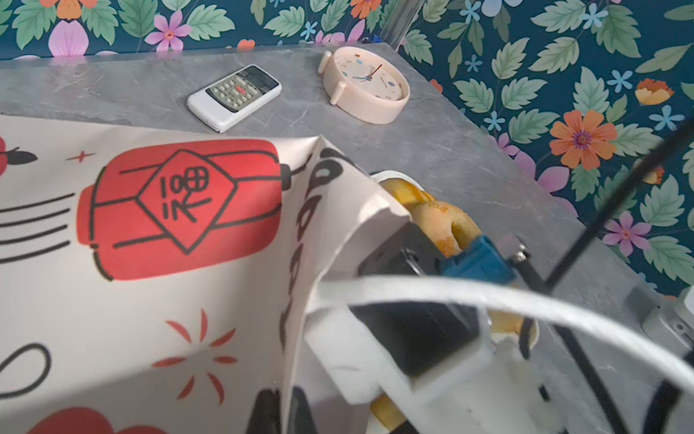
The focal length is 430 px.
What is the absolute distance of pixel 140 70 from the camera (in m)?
0.452

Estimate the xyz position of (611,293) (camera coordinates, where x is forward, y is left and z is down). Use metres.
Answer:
(0.597, -0.323, 0.084)

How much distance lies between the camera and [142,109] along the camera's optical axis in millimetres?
415

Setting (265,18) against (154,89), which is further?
(265,18)

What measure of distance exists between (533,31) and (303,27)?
14.50 inches

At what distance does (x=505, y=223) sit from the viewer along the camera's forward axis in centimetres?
59.0

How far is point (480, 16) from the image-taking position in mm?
745

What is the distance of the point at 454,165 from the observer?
0.624 meters

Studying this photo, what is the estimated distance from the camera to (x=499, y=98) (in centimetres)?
76.7

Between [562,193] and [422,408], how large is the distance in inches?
27.67

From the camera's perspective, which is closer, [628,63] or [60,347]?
[60,347]

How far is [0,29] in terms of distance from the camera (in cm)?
36.7

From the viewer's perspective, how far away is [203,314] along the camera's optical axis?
0.479 ft

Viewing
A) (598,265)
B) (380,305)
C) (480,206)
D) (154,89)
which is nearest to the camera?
(380,305)

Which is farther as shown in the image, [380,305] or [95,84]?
[95,84]

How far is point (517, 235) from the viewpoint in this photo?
0.581 m

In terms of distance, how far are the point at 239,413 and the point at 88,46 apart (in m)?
0.478

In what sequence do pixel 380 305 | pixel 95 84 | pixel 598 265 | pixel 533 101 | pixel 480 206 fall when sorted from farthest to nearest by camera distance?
pixel 533 101, pixel 598 265, pixel 480 206, pixel 95 84, pixel 380 305

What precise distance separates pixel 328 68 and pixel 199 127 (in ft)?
0.759

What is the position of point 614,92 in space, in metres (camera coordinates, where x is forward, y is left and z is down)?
(0.667, -0.383, -0.174)

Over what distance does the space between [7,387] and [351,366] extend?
112 millimetres

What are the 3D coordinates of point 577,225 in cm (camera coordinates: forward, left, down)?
(67.0, -32.4, 0.7)

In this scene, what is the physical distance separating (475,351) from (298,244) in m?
0.057
